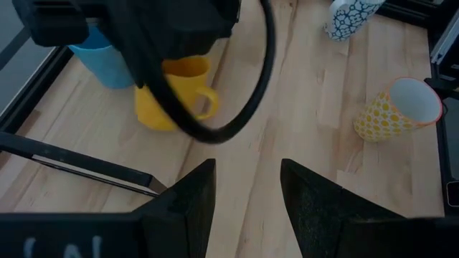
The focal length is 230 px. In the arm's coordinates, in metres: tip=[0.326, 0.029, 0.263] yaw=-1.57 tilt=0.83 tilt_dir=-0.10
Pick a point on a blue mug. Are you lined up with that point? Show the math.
Blue mug: pixel (107, 61)
Going straight down, the gripper lands at: (218, 226)
Gap right in the image ≈ -0.158 m
Gap up in the image ≈ 0.187 m
Image right, in the arm's axes = (cos(yaw), sin(yaw)) = (cos(-1.57), sin(-1.57)) = (0.001, -1.000)
Image up, in the arm's axes = (-sin(yaw), cos(yaw)) = (1.000, 0.001)
Move = gap right · image right + gap up · image up = -0.158 · (0.001, -1.000) + 0.187 · (1.000, 0.001) = (0.187, 0.158) m
Goal = tip + move = (0.326, 0.029) + (0.187, 0.158) = (0.513, 0.187) m
Length of the move = √(0.187² + 0.158²) = 0.245 m
Lined up (within 0.02 m)? 0.245 ≥ 0.02, so no
